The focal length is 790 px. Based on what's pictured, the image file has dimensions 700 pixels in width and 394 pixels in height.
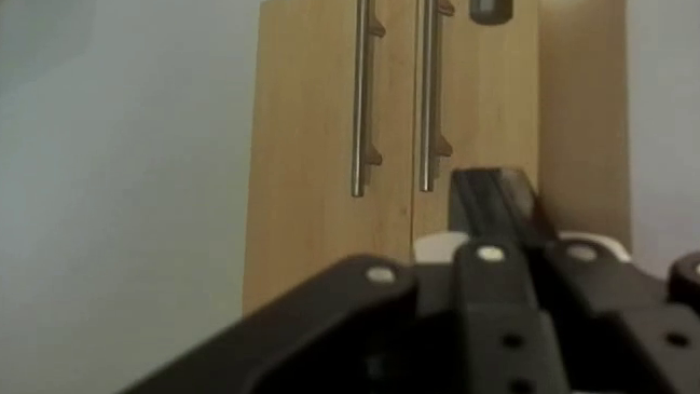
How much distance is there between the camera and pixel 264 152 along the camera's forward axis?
903 millimetres

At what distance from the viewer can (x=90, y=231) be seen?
7.111 ft

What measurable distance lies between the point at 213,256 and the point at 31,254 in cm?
110.5

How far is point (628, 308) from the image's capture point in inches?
4.19

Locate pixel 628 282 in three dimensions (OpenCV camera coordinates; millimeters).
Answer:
(42, 13, 121)

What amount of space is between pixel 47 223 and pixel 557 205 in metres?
2.45

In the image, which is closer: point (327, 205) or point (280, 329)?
point (280, 329)

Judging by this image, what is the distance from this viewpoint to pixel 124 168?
2.03 metres

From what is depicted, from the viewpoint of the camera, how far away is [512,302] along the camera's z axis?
11.1 cm

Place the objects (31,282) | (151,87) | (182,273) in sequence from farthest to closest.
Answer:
(31,282) → (151,87) → (182,273)

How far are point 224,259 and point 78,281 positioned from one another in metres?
0.76

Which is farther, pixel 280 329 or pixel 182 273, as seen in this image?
pixel 182 273

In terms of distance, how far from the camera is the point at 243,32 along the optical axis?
163.0cm

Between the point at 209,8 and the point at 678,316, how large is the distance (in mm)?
1736

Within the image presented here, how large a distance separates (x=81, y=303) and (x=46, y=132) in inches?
25.20

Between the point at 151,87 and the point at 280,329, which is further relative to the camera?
the point at 151,87

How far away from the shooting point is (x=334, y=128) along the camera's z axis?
804 millimetres

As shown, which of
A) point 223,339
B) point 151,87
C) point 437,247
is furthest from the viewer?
point 151,87

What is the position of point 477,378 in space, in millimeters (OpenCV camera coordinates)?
(15, 21, 92)

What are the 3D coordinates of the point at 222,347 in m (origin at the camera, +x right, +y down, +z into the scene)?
(-0.017, 0.020, 0.105)

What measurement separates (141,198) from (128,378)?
0.43 metres

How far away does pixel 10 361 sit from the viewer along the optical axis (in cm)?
255.9

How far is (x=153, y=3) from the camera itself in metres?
1.98
